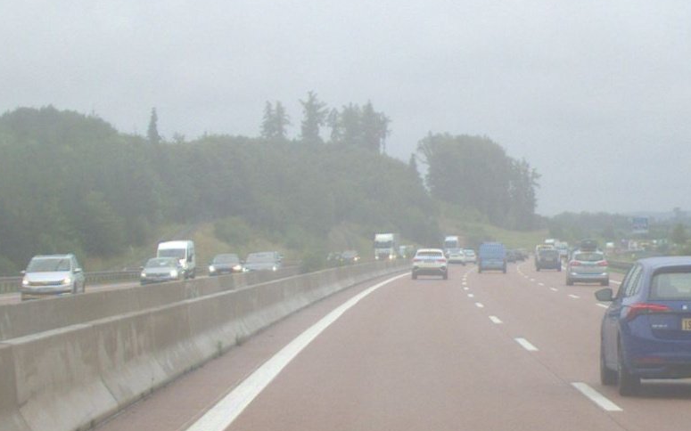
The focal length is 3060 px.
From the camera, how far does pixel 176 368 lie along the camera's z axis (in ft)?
105

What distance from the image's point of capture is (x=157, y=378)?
29.9 metres

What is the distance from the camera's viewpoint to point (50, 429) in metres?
21.4

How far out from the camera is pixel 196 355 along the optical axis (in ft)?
114

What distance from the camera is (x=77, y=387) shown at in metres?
23.9
